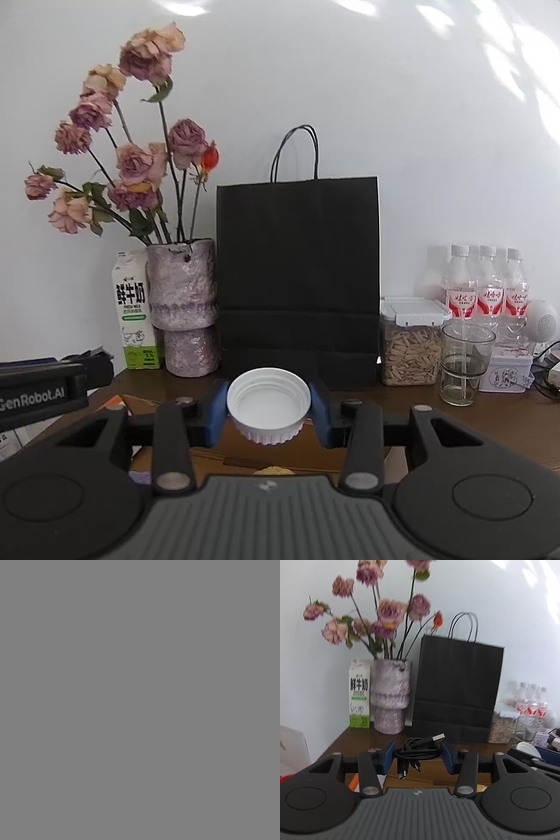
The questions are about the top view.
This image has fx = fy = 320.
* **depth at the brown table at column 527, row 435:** 29.5 centimeters.
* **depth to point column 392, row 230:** 54.6 centimeters.
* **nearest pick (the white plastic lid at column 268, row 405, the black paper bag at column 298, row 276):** The white plastic lid.
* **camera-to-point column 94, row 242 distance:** 66.5 centimeters.
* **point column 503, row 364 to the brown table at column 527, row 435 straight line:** 13.6 centimeters.
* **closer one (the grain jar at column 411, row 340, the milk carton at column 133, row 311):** The grain jar.
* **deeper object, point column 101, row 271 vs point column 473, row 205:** Point column 101, row 271.
